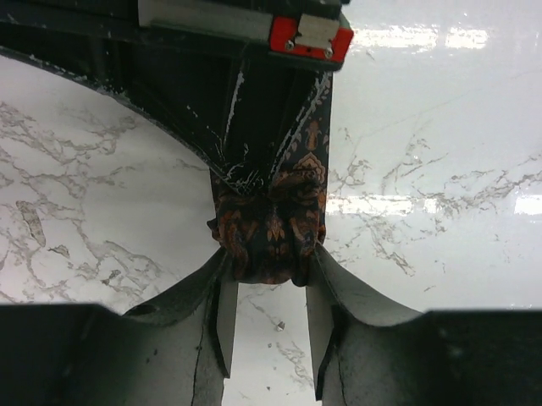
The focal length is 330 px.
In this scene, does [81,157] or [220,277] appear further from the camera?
[81,157]

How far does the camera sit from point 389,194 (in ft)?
0.571

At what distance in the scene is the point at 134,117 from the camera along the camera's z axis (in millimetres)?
164

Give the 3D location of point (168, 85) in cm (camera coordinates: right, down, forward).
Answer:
(-3.5, -3.9, 10.9)

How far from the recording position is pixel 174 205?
0.175 m

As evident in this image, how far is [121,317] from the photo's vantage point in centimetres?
3.9

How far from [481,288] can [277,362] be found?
0.126 meters

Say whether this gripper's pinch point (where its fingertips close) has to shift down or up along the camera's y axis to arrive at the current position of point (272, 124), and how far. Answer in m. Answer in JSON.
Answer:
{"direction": "up", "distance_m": 0.048}

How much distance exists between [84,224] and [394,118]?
0.561 ft

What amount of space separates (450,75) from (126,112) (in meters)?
0.159

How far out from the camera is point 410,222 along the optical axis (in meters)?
0.178

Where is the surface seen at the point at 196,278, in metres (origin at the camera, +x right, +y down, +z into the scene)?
(-0.023, 0.022, 0.097)

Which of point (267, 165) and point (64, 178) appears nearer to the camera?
point (267, 165)

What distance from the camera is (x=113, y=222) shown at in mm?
177

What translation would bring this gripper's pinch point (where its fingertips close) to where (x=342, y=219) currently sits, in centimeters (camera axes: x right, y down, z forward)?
(3.7, -1.1, 2.8)

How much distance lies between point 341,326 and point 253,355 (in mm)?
155

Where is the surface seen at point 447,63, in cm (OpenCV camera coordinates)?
(8.2, -6.8, 15.8)

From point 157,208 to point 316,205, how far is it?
0.086 m

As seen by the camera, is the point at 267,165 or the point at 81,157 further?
the point at 81,157

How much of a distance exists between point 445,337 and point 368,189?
0.479 feet

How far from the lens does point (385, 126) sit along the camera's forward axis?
165mm

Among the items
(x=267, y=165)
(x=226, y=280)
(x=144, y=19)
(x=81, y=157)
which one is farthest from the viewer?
(x=81, y=157)

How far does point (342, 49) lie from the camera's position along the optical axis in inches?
3.19

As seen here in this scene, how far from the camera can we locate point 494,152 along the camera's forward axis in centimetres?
16.9

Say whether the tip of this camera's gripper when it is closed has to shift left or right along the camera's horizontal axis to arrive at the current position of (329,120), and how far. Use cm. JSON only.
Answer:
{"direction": "right", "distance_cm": 2.6}

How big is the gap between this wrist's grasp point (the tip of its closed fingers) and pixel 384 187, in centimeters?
6.8

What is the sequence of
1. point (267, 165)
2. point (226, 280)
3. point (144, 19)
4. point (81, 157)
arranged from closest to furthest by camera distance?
point (144, 19)
point (226, 280)
point (267, 165)
point (81, 157)
